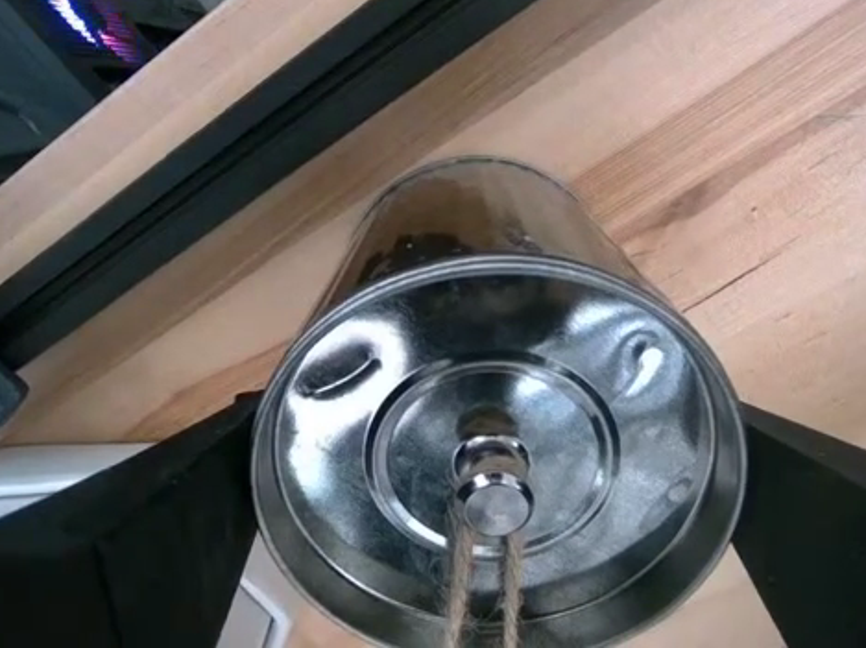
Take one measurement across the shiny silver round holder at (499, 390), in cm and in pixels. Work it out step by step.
Actual size ≈ 7.1 cm
Edge pixels: (311, 322), (717, 560)
Apparent size = sqrt((717 - 311)^2 + (560 - 322)^2) = 471 px
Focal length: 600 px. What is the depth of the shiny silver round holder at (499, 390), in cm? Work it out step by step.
Distance = focal length * actual size / apparent size = 600 * 7.1 / 471 = 9.0 cm
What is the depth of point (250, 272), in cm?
17.1
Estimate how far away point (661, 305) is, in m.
0.078
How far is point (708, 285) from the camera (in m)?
0.170
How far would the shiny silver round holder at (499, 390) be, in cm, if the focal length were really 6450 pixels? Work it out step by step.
Distance = focal length * actual size / apparent size = 6450 * 7.1 / 471 = 97.2 cm
